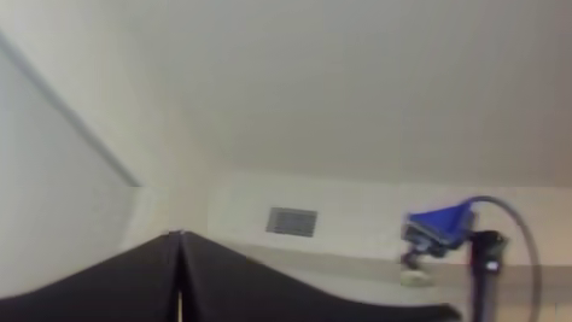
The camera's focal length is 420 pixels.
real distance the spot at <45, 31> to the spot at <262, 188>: 4.3 feet.
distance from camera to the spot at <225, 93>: 5.1 feet.
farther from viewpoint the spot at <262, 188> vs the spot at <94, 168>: The spot at <262, 188>.
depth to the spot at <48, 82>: 3.1 feet.
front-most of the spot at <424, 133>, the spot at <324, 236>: The spot at <424, 133>.
